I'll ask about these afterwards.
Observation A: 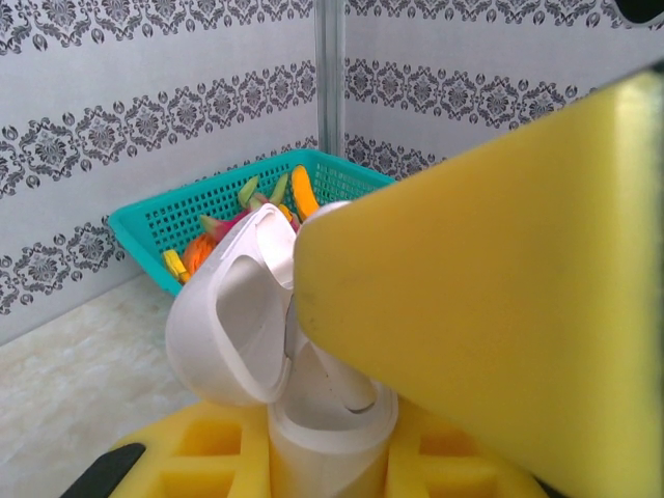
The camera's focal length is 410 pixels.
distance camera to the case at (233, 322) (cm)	6.6
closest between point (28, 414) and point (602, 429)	point (602, 429)
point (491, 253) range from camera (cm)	3.4
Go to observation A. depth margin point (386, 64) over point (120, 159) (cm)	13.6
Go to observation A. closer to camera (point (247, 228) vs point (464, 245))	point (464, 245)
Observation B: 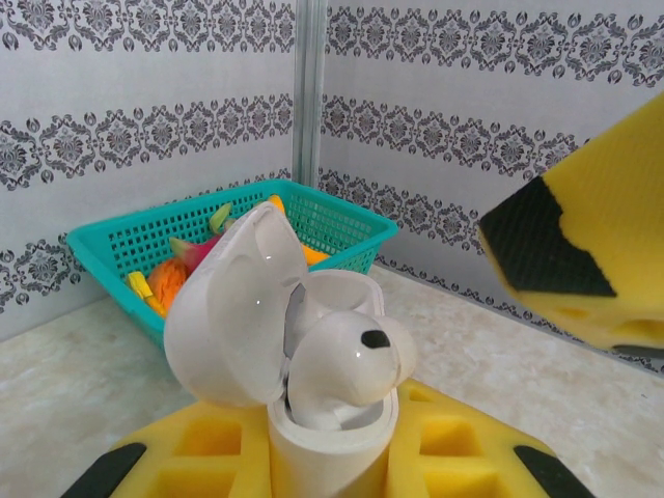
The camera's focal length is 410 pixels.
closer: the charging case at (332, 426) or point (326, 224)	charging case at (332, 426)
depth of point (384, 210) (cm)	72.6
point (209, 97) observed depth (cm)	58.4
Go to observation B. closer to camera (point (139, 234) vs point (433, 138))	point (139, 234)
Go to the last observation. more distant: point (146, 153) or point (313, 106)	point (313, 106)
